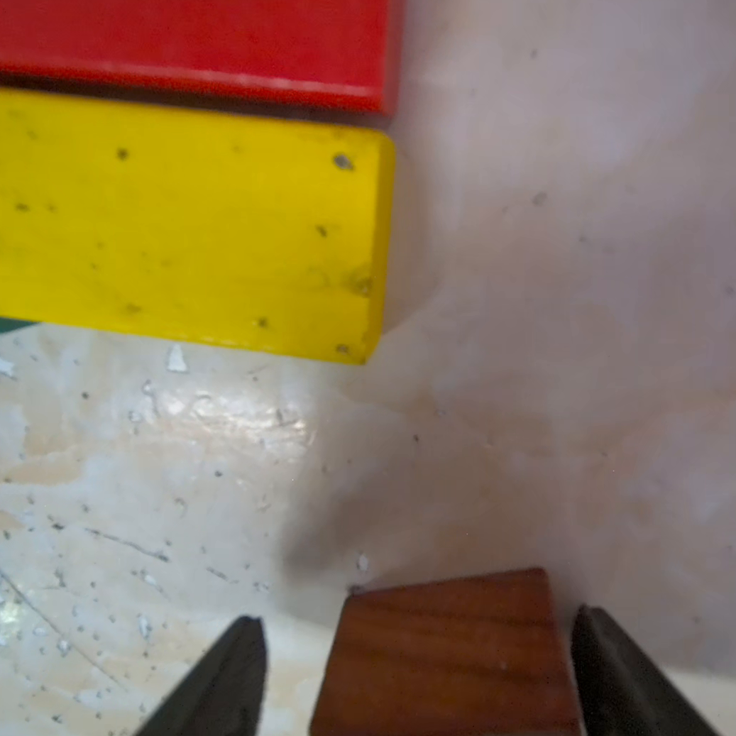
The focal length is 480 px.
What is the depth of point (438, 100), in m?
0.075
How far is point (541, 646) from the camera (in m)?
0.082
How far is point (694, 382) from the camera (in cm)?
8.5
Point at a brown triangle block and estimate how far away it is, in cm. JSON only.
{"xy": [445, 710], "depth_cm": 7.7}
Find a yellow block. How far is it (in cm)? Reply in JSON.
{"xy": [157, 221], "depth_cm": 6.9}
